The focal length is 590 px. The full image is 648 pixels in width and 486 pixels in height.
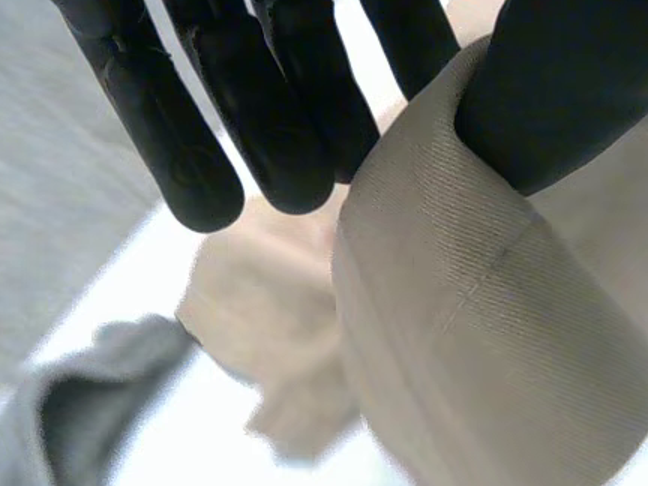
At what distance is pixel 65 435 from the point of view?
43.4cm

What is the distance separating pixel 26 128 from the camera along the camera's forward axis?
2.278 feet

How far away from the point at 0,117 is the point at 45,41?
0.103 metres

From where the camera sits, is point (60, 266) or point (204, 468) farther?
point (60, 266)

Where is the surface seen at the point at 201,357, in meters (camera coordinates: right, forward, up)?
(-0.100, 0.497, -0.094)

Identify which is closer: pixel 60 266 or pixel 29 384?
pixel 29 384

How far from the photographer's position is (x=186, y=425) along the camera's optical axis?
1.506 feet

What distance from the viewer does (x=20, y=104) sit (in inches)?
27.03

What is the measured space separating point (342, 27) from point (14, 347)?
0.591 m

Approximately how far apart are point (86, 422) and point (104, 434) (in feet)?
0.055

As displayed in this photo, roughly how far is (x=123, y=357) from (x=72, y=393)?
56 mm

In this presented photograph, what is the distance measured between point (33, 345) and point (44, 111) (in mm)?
280

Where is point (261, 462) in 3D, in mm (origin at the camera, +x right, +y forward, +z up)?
(-40, 394, -144)

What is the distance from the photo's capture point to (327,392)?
399 millimetres

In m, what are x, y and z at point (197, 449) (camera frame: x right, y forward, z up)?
(-0.091, 0.436, -0.149)

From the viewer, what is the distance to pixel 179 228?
713 mm

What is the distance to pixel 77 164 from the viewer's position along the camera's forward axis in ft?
2.407

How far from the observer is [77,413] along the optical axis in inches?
17.54

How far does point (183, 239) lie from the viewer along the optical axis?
0.683m

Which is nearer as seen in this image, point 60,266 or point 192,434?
point 192,434

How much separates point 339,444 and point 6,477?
24.4 centimetres
